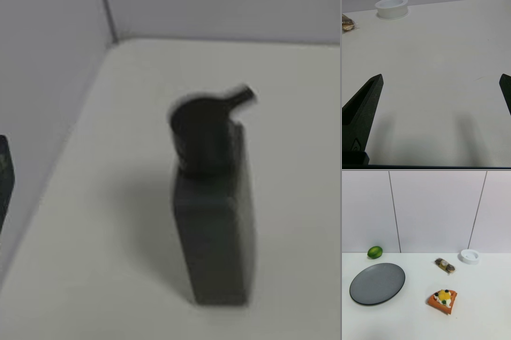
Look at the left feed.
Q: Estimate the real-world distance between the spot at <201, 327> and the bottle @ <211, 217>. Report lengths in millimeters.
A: approximately 101 mm
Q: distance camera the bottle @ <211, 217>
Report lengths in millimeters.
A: approximately 380 mm
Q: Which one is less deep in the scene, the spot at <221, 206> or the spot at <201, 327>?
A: the spot at <221, 206>
